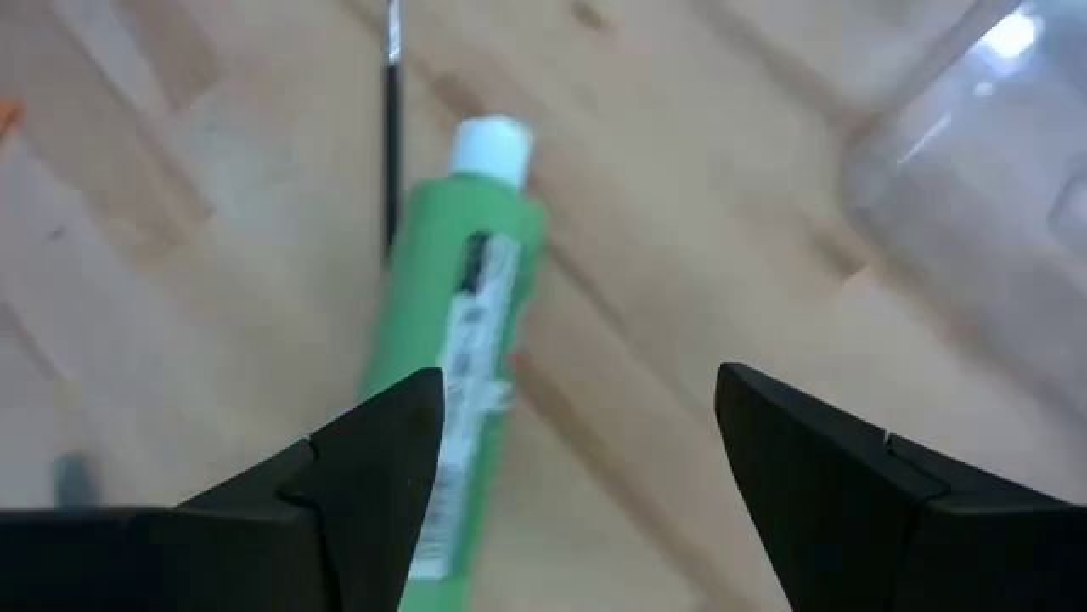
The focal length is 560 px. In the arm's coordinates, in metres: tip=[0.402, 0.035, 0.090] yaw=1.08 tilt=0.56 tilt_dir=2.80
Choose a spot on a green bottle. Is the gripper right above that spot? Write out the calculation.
Green bottle: pixel (454, 340)
Where the gripper would land: (594, 402)
Gap right in the picture: about -0.042 m
Gap up in the picture: about 0.017 m
Picture right, in the arm's axes = (cos(yaw), sin(yaw)) = (cos(1.08), sin(1.08)) = (0.471, 0.882)
Picture up, in the arm's axes = (-sin(yaw), cos(yaw)) = (-0.882, 0.471)
Move = gap right * picture right + gap up * picture up = -0.042 * (0.471, 0.882) + 0.017 * (-0.882, 0.471) = (-0.035, -0.029) m
New position = tip + move = (0.402, 0.035) + (-0.035, -0.029) = (0.367, 0.006) m
Length of the move = sqrt((-0.035)^2 + (-0.029)^2) = 0.045 m
Lined up (within 0.02 m)? 0.045 >= 0.02, so no
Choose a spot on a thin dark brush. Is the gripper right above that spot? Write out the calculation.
Thin dark brush: pixel (391, 126)
Where the gripper would land: (594, 402)
Gap right in the picture: about -0.083 m
Gap up in the picture: about 0.112 m
Picture right, in the arm's axes = (cos(yaw), sin(yaw)) = (cos(1.08), sin(1.08)) = (0.471, 0.882)
Picture up, in the arm's axes = (-sin(yaw), cos(yaw)) = (-0.882, 0.471)
Move = gap right * picture right + gap up * picture up = -0.083 * (0.471, 0.882) + 0.112 * (-0.882, 0.471) = (-0.138, -0.020) m
New position = tip + move = (0.402, 0.035) + (-0.138, -0.020) = (0.264, 0.015) m
Length of the move = sqrt((-0.138)^2 + (-0.020)^2) = 0.139 m
Lined up (within 0.02 m)? 0.139 >= 0.02, so no
